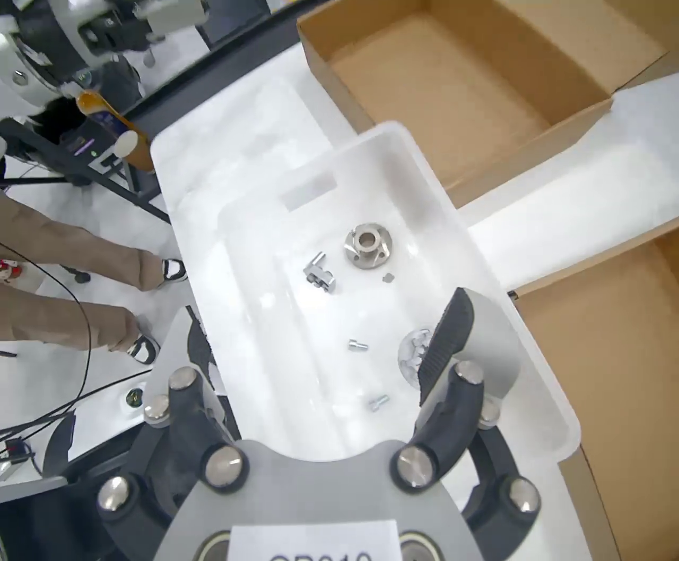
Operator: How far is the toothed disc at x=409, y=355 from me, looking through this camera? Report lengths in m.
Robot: 0.284
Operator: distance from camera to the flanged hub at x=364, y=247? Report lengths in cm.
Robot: 30.1
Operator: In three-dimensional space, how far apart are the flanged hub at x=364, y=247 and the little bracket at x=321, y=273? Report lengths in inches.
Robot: 2.4
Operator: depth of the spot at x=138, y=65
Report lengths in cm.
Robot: 138.5
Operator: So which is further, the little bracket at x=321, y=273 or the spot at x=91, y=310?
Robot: spot at x=91, y=310
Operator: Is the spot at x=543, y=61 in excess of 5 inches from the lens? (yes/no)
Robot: Yes
